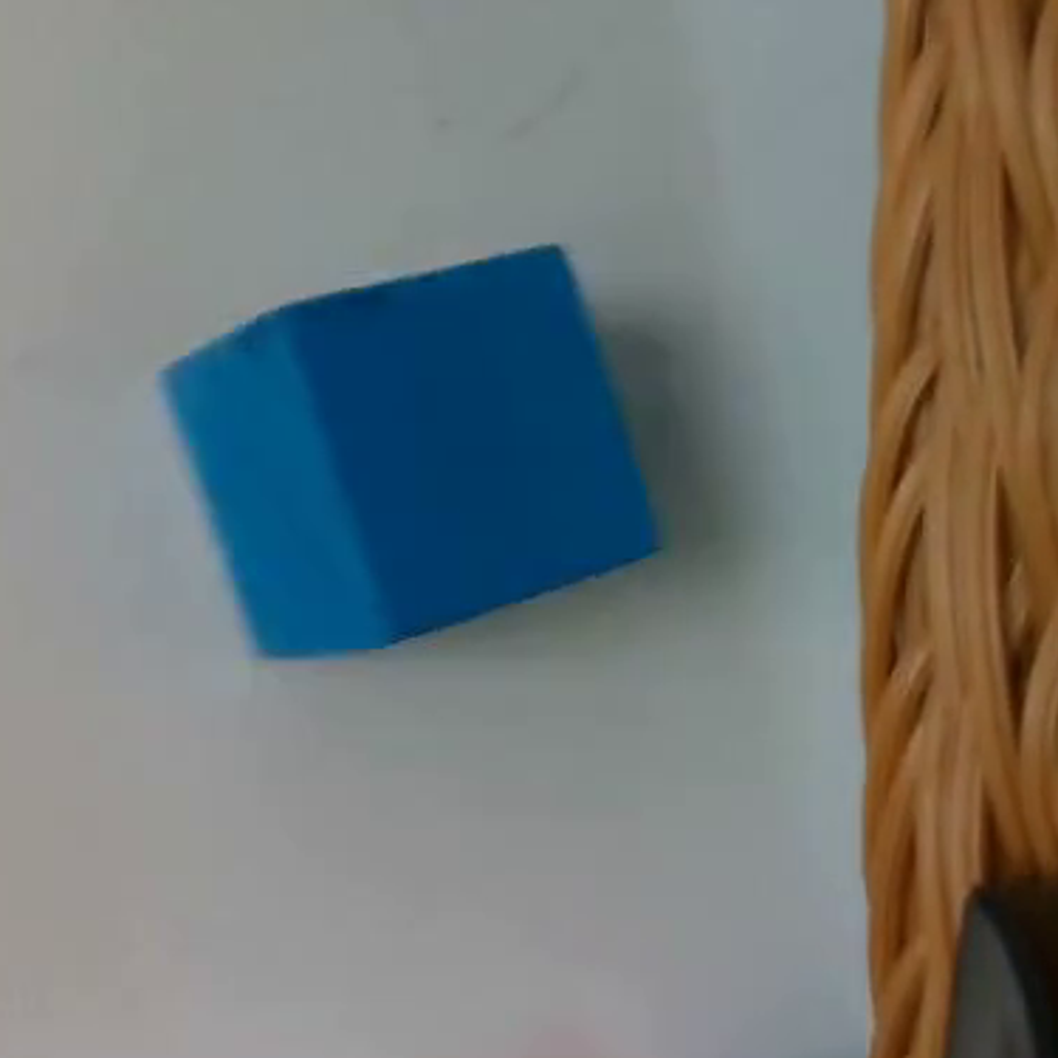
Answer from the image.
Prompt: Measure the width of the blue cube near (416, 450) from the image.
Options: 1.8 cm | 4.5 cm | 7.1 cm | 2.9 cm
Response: 7.1 cm

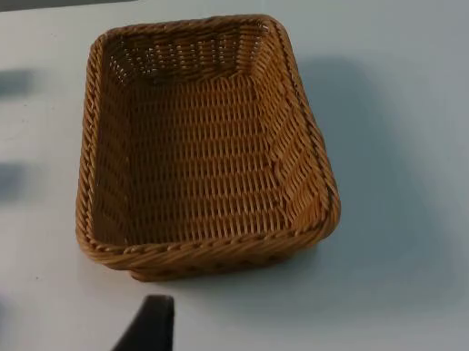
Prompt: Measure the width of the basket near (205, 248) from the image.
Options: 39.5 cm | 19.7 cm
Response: 19.7 cm

